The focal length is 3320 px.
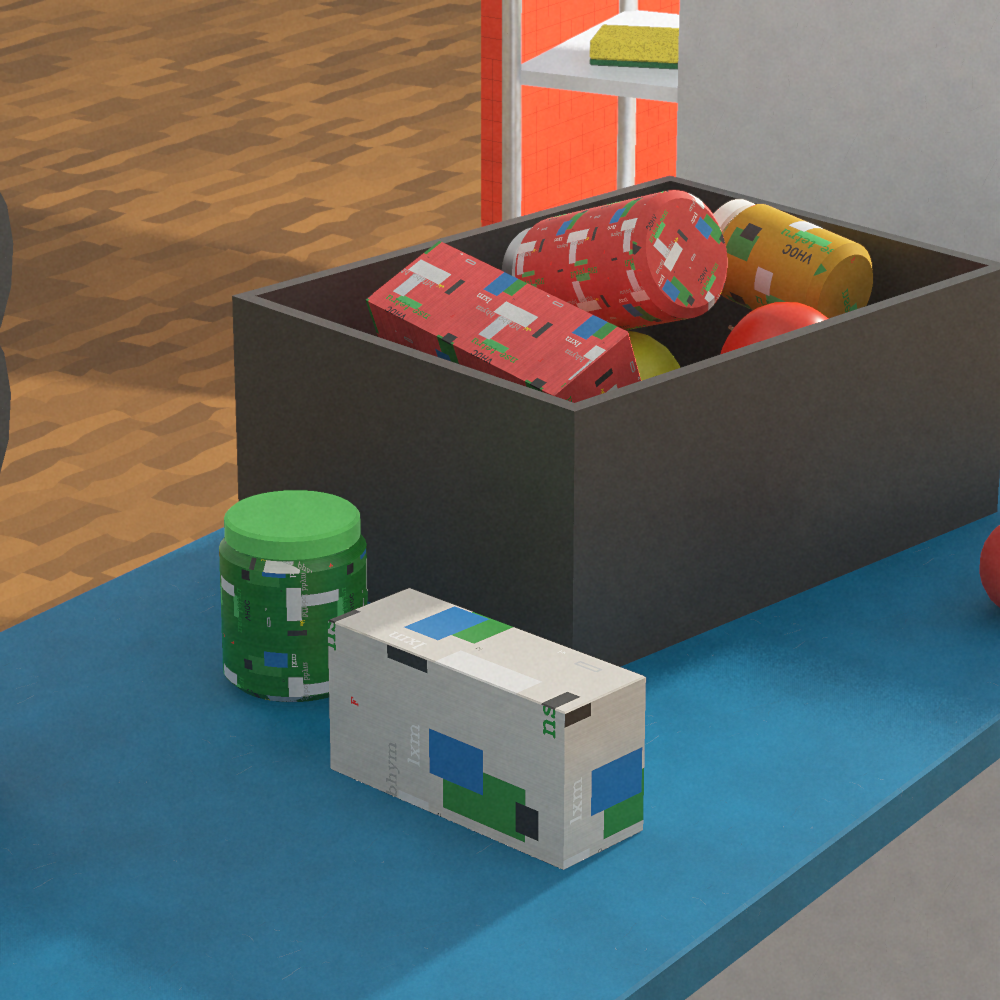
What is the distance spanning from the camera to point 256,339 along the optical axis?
2.066 metres

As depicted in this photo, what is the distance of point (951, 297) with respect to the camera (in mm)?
2096

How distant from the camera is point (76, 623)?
202.0 cm

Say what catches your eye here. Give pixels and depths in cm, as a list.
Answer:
- jar [287,589]: 188.1 cm

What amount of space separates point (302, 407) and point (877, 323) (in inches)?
14.12

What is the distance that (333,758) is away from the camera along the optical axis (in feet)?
5.989

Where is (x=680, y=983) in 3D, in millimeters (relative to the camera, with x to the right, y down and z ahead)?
(89, 239, 1643)

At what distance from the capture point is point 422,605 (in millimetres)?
1816

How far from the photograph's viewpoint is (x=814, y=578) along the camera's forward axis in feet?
6.797

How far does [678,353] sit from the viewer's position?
2357 millimetres

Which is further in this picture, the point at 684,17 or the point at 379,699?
the point at 684,17

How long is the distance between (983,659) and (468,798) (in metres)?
0.377

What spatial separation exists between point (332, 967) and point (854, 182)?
1031 millimetres

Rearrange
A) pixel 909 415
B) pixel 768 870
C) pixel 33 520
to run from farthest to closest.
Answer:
pixel 33 520 → pixel 909 415 → pixel 768 870

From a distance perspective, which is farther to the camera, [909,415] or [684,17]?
[684,17]

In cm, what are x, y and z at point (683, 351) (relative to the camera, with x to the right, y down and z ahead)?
(13.0, -10.5, 235.3)

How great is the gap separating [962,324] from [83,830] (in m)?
0.686

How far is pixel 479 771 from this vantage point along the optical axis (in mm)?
1743
